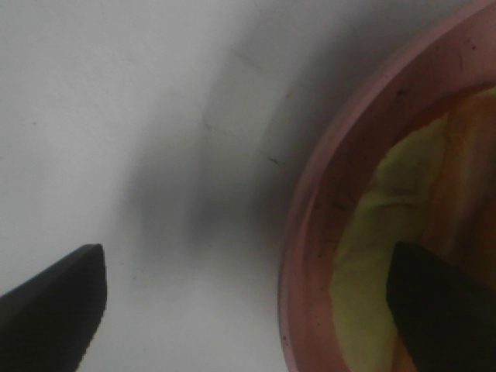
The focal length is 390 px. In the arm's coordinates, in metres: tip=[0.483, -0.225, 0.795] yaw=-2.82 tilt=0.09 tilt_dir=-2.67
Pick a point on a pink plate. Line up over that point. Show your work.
Pink plate: at (452, 60)
Where the gripper would land: (238, 218)
Gap right in the picture: about 0.066 m
Gap up in the picture: about 0.062 m
Picture right, in the arm's axes = (cos(yaw), sin(yaw)) = (cos(-2.82), sin(-2.82)) = (-0.949, -0.316)
Picture up, in the arm's axes = (-sin(yaw), cos(yaw)) = (0.316, -0.949)
Move = gap right * picture right + gap up * picture up = 0.066 * (-0.949, -0.316) + 0.062 * (0.316, -0.949) = (-0.043, -0.080) m
New position = tip + move = (0.483, -0.225) + (-0.043, -0.080) = (0.440, -0.305) m
Distance to move = sqrt((-0.043)^2 + (-0.080)^2) = 0.091 m
Lined up to begin with (within 0.02 m)? 0.091 >= 0.02, so no
